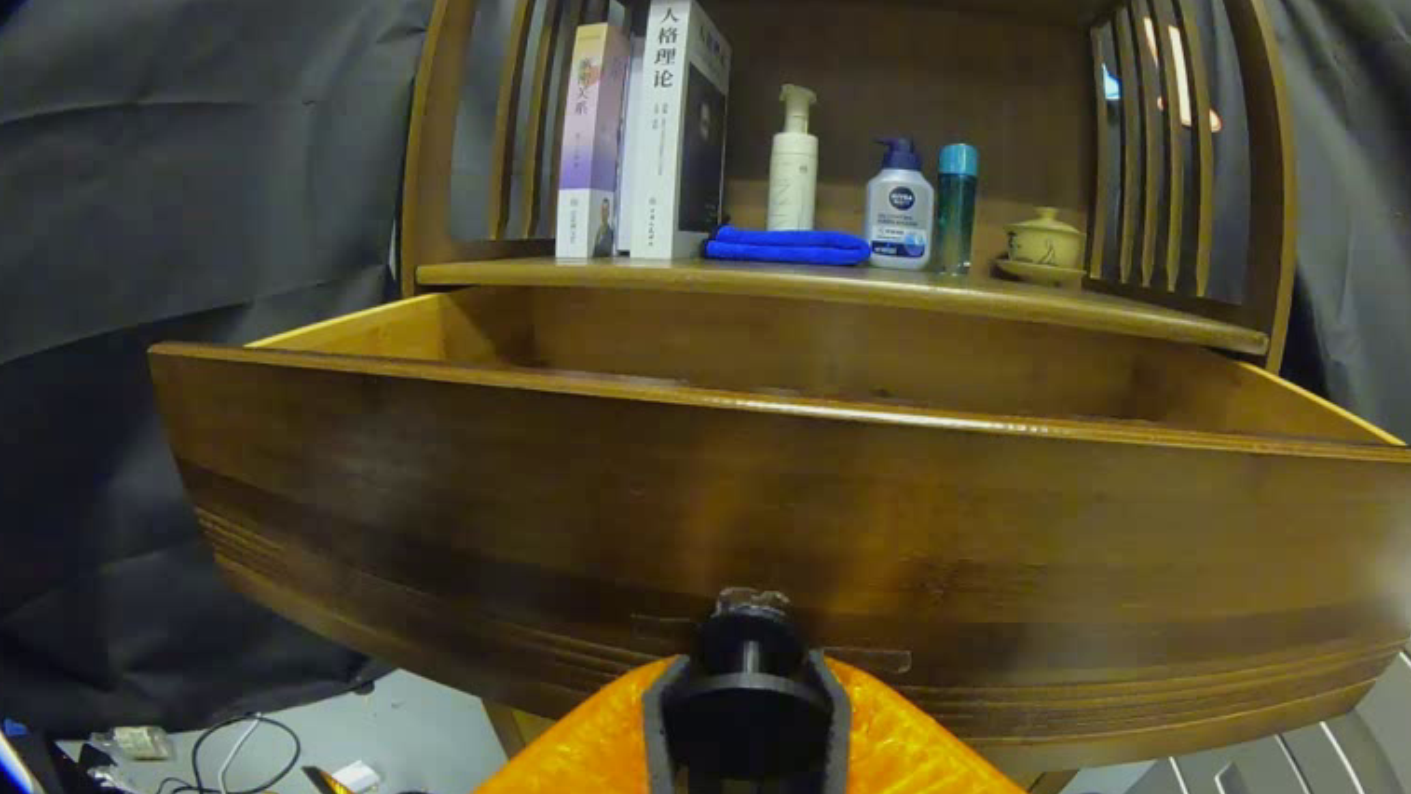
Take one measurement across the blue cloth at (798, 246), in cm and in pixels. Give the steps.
Real span ≈ 12.9 cm
Edges: (707, 240), (869, 251)
Span in the image = √((869 − 707)² + (251 − 240)²) = 162 px
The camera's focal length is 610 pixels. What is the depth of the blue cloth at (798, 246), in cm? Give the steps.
Distance from the camera = focal length × real span ÷ span in the image = 610 × 12.9 ÷ 162 = 48.6 cm
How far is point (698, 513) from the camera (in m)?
0.141
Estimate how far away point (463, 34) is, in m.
0.294
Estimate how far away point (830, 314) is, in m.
0.392
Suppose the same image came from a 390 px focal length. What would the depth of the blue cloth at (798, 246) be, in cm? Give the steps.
Distance from the camera = focal length × real span ÷ span in the image = 390 × 12.9 ÷ 162 = 31.1 cm
